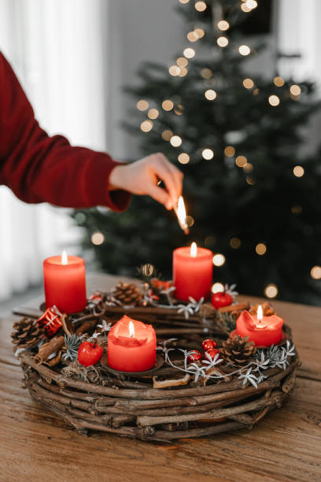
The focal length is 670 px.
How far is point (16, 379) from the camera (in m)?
0.98
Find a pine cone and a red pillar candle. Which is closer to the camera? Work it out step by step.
Pine cone: at (237, 350), depth ≈ 87.9 cm
Red pillar candle: at (64, 283), depth ≈ 101.2 cm
Compare the depths: 87.9 < 101.2
Answer: pine cone
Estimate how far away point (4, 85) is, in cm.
120.1
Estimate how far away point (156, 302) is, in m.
1.09
